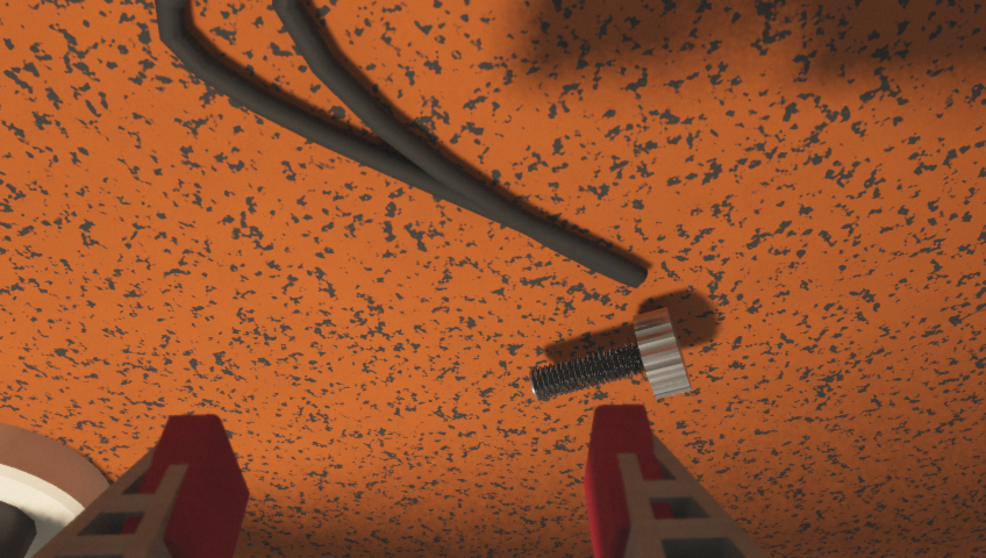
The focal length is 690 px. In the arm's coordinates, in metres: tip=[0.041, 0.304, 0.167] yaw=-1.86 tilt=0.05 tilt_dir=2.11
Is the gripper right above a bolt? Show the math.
Bolt: at (622, 363)
Where the gripper would land: (449, 109)
Offset right in the picture ≈ 0.055 m
Offset up in the picture ≈ -0.084 m
Picture right, in the arm's axes = (cos(yaw), sin(yaw)) = (cos(-1.86), sin(-1.86)) = (-0.285, -0.958)
Picture up, in the arm's axes = (-sin(yaw), cos(yaw)) = (0.958, -0.285)
Move = offset right × picture right + offset up × picture up = 0.055 × (-0.285, -0.958) + (-0.084) × (0.958, -0.285) = (-0.096, -0.029) m
Goal = tip + move = (0.041, 0.304) + (-0.096, -0.029) = (-0.055, 0.275) m
Length of the move = √((-0.096)² + (-0.029)²) = 0.100 m
Lined up (within 0.02 m)? 0.100 ≥ 0.02, so no
